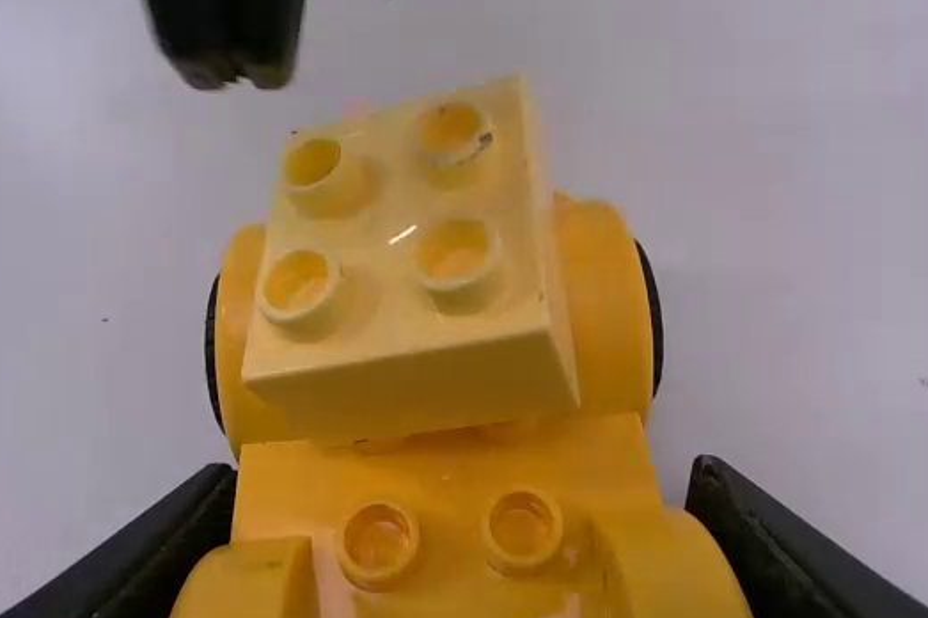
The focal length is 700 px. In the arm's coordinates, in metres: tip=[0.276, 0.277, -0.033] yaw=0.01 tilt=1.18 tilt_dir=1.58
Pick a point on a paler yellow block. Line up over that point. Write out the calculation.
Paler yellow block: at (410, 313)
Going straight down, the gripper lands at: (463, 501)
Offset right in the image ≈ -0.004 m
Offset up in the image ≈ 0.005 m
Image right, in the arm's axes = (cos(yaw), sin(yaw)) = (cos(0.01), sin(0.01)) = (1.000, 0.010)
Image up, in the arm's axes = (-sin(yaw), cos(yaw)) = (-0.010, 1.000)
Move = offset right · image right + offset up · image up = -0.004 · (1.000, 0.010) + 0.005 · (-0.010, 1.000) = (-0.004, 0.005) m
Target = tip + move = (0.276, 0.277) + (-0.004, 0.005) = (0.272, 0.282) m
Distance to move = √((-0.004)² + 0.005²) = 0.006 m
Lined up before moving (within 0.02 m)? 0.006 < 0.02, so yes
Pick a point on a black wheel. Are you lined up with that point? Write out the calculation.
Black wheel: at (646, 272)
Going straight down, the gripper lands at: (463, 501)
Offset right in the image ≈ 0.026 m
Offset up in the image ≈ 0.024 m
Image right, in the arm's axes = (cos(yaw), sin(yaw)) = (cos(0.01), sin(0.01)) = (1.000, 0.010)
Image up, in the arm's axes = (-sin(yaw), cos(yaw)) = (-0.010, 1.000)
Move = offset right · image right + offset up · image up = 0.026 · (1.000, 0.010) + 0.024 · (-0.010, 1.000) = (0.026, 0.024) m
Target = tip + move = (0.276, 0.277) + (0.026, 0.024) = (0.302, 0.301) m
Distance to move = √(0.026² + 0.024²) = 0.035 m
Lined up (within 0.02 m)? 0.035 ≥ 0.02, so no
